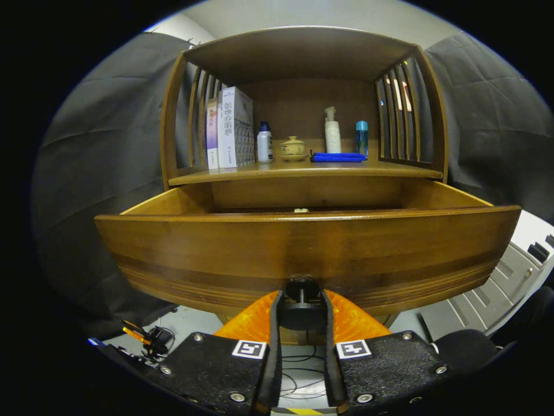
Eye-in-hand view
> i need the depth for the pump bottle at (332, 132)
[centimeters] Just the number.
49.0
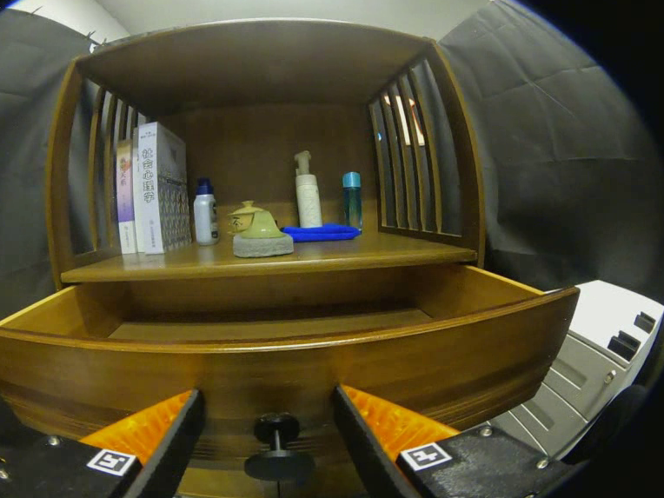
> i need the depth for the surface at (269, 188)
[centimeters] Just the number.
60.7
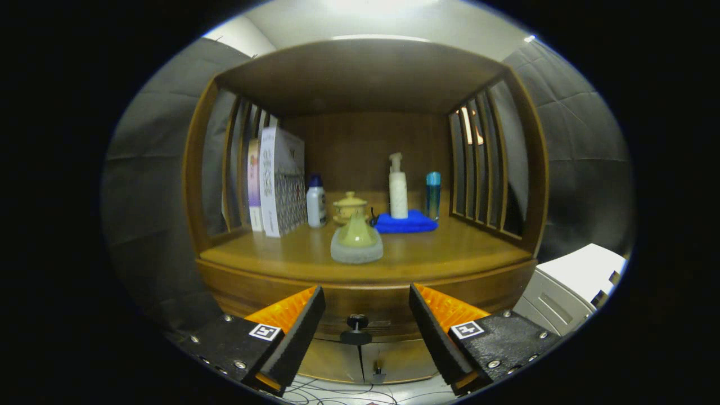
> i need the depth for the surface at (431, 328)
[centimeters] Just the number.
8.0
